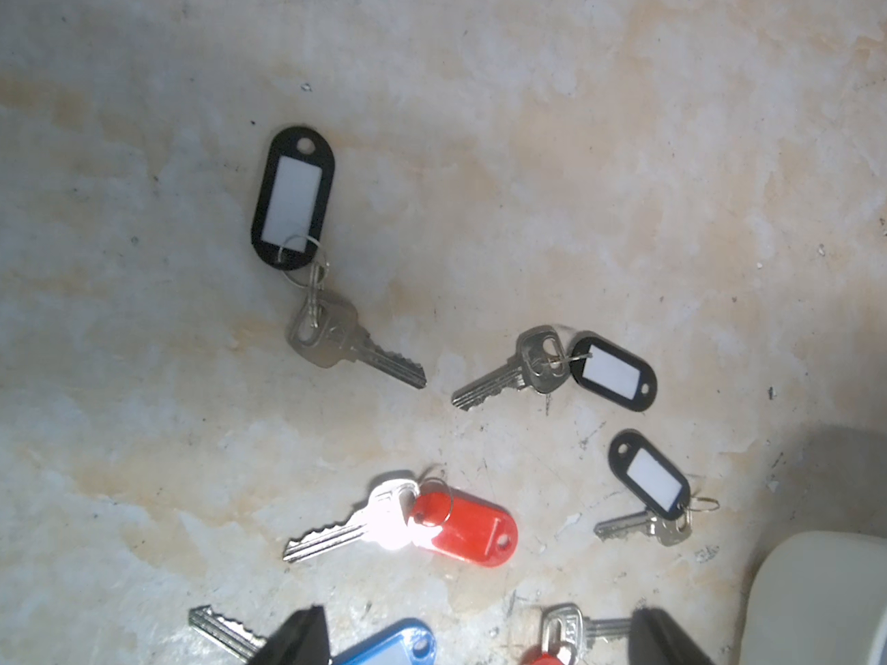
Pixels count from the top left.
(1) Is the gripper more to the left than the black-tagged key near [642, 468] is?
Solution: Yes.
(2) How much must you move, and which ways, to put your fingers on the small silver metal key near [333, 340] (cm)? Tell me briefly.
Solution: Roughly 5.9cm to the left, 2.1cm up and 9.3cm forward.
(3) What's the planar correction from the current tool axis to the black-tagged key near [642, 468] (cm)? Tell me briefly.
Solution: It's 6.9cm to the right and 4.5cm down.
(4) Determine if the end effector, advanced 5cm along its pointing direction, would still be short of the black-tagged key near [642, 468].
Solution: Yes.
